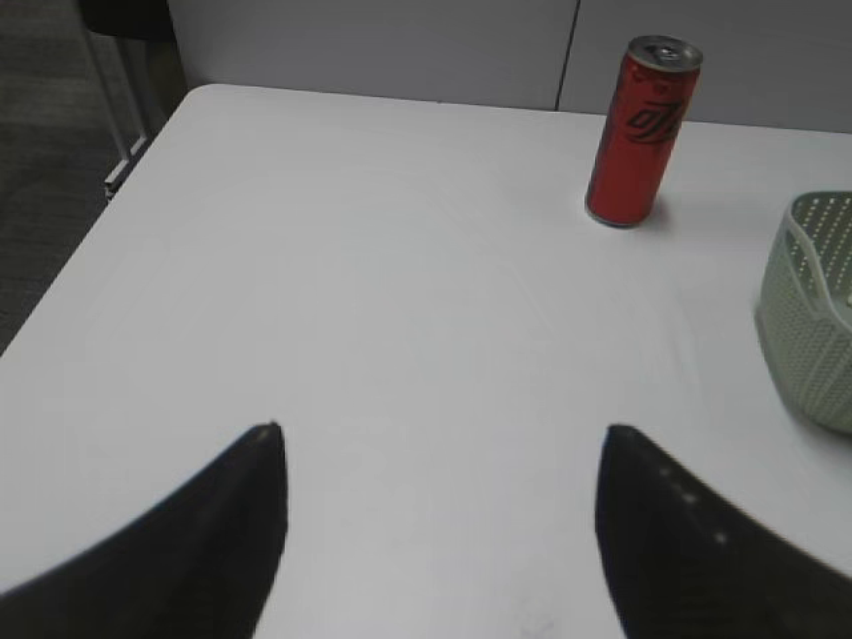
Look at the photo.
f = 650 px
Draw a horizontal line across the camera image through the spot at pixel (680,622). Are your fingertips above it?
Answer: Yes
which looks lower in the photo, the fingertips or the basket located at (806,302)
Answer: The fingertips
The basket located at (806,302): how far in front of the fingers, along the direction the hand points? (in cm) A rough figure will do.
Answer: About 26 cm
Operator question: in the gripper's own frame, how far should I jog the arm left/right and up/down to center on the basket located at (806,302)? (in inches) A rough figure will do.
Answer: Right: 8 in, then down: 3 in
